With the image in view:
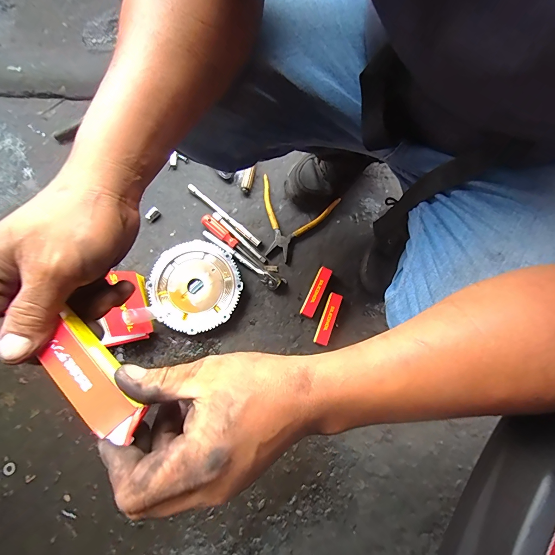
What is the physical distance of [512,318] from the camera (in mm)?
207

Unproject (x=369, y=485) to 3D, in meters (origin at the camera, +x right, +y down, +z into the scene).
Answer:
(0.174, 0.391, 0.610)

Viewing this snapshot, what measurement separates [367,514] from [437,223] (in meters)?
0.56

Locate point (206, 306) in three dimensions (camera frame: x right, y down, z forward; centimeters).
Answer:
(-14.3, 5.9, 65.5)

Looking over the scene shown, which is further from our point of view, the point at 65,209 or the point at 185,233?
the point at 185,233

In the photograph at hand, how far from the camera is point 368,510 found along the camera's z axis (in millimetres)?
603

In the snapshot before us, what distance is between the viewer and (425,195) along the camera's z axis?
1.183 ft

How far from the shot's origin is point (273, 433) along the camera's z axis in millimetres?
195

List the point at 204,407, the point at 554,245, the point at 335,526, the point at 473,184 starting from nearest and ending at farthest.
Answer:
the point at 204,407, the point at 554,245, the point at 473,184, the point at 335,526

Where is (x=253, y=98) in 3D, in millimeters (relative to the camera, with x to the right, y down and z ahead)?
(-25, -190, 343)

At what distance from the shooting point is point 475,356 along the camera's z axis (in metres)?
0.20

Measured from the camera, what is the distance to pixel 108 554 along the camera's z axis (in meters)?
0.58

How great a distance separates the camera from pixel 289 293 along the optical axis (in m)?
0.69

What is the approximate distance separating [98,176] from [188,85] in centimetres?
10.6

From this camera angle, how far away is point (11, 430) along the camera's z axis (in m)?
0.62

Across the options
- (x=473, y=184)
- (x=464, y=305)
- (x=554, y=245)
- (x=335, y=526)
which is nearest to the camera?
(x=464, y=305)

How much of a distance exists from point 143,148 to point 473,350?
26.6 cm

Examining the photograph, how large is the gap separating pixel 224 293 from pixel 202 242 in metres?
0.12

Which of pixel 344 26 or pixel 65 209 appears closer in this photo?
pixel 65 209

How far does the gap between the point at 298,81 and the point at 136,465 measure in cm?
35.8

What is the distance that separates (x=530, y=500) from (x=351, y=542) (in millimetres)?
497

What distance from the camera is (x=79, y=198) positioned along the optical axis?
20.4 centimetres

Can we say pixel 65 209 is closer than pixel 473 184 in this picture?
Yes
